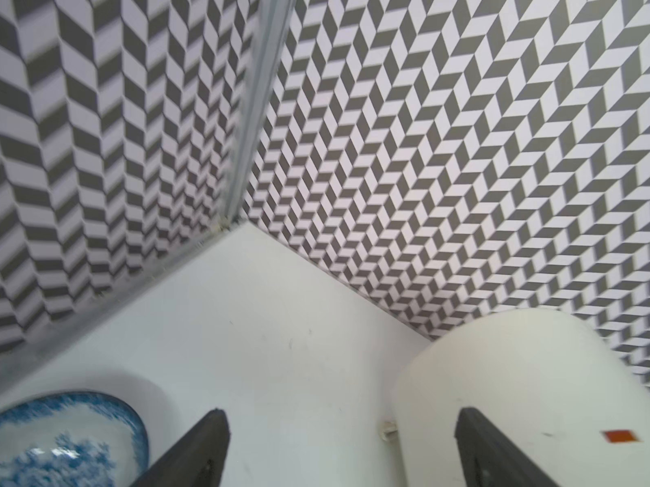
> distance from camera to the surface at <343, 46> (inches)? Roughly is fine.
Approximately 16 inches
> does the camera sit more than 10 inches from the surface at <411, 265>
Yes
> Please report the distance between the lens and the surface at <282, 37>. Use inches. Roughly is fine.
Approximately 17 inches
